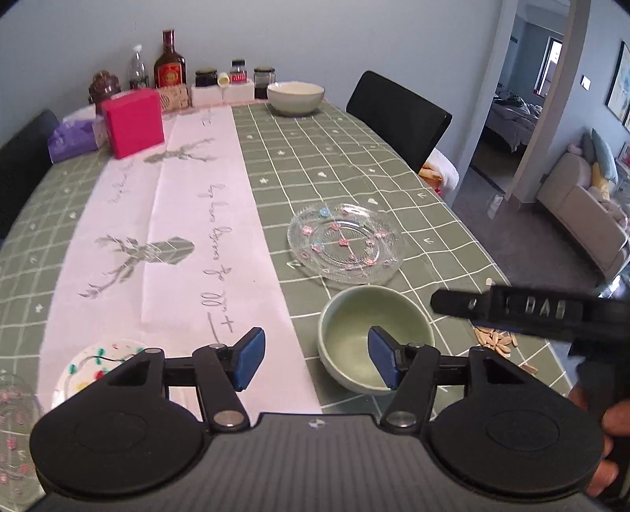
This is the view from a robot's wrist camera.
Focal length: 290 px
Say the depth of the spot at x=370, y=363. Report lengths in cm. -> 25.9
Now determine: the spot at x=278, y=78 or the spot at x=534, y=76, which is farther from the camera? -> spot at x=534, y=76
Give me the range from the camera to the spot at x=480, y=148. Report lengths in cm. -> 277.7
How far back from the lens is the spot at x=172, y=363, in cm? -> 8.7
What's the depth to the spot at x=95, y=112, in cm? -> 48.5
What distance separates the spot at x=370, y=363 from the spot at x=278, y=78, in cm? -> 89.0
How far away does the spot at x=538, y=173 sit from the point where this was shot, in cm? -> 174.8
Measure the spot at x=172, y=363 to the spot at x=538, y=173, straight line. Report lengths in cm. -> 255.8
